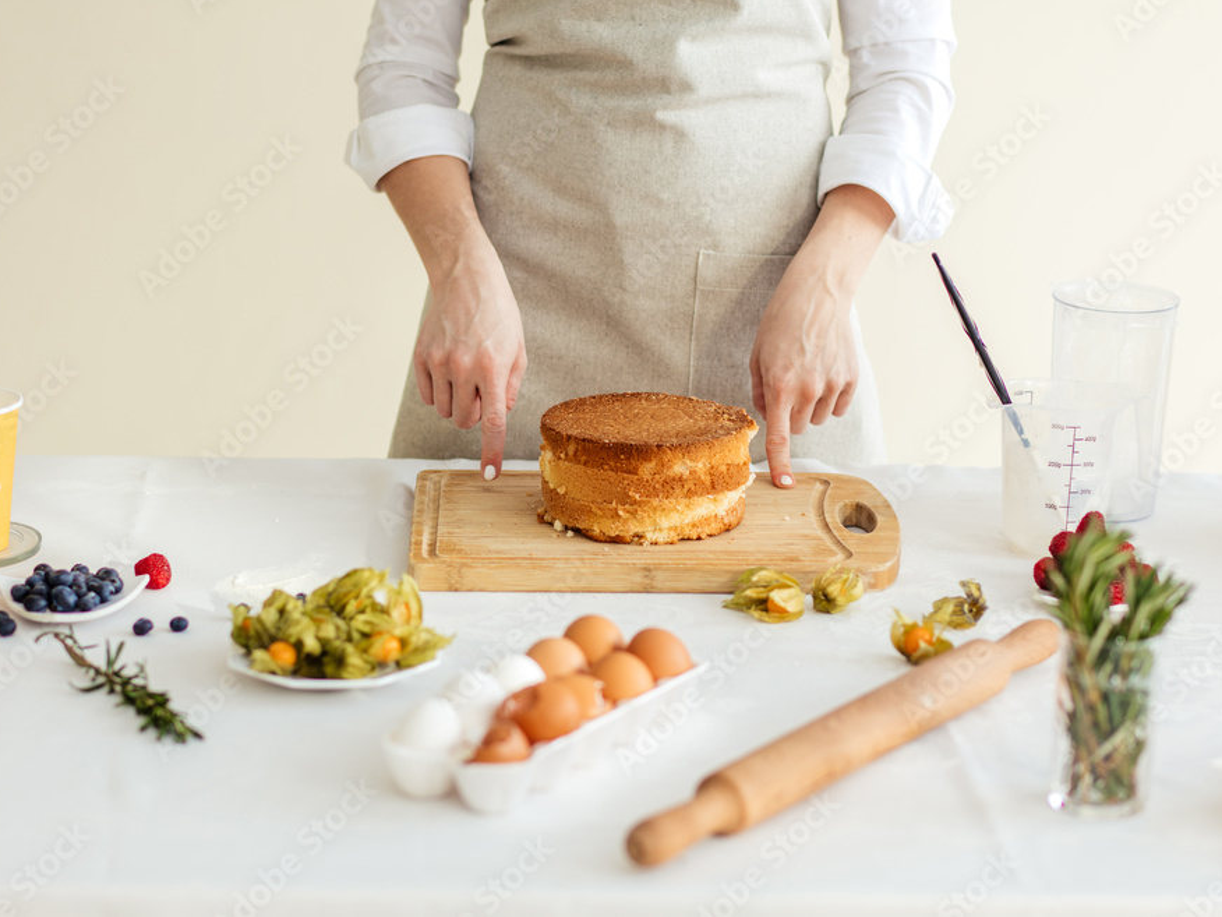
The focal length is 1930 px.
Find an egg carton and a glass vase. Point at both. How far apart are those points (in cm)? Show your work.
Egg carton: at (541, 759), depth ≈ 106.3 cm
Glass vase: at (1102, 727), depth ≈ 105.5 cm
Offset in the image plane ≈ 30.8 cm
Depth offset = 106.3 − 105.5 = 0.8 cm
Straight-line distance = √(offset in the image plane² + depth offset²) = √(30.8² + 0.8²) = 30.8 cm
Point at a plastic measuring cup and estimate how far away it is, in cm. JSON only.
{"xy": [1125, 362], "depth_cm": 154.4}
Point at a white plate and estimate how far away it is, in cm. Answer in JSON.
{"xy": [329, 683], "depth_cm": 118.5}
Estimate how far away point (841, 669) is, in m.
1.266
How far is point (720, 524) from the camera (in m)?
1.505
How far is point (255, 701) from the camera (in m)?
1.197
